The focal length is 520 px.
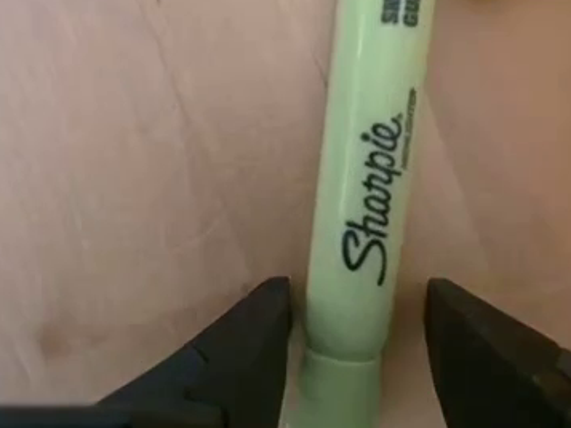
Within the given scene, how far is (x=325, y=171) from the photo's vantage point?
0.314 feet

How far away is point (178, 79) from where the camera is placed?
10.7 cm

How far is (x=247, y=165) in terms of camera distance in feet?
0.355

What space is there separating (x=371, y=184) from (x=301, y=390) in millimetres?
42

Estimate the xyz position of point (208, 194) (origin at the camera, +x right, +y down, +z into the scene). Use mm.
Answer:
(-16, -4, 109)

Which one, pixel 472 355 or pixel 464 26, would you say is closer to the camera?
pixel 472 355

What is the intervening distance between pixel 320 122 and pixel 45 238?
62mm

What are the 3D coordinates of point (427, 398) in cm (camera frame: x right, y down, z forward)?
(3.1, 4.0, 11.0)

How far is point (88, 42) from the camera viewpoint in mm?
107

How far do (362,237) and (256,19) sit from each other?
0.050 m

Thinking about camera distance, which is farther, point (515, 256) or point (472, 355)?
point (515, 256)

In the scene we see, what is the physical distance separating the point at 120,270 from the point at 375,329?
5.4 cm

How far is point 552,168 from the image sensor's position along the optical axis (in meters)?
0.107

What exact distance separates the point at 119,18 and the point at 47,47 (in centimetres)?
1.6

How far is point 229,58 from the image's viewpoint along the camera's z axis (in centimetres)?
10.7

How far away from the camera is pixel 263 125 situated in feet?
0.353

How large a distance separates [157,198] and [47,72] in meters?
0.033

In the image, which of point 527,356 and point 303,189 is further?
point 303,189

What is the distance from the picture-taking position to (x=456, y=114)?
107 mm

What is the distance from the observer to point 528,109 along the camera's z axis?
10.7 cm

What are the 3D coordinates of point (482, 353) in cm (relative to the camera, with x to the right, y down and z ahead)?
(2.9, 2.1, 7.6)
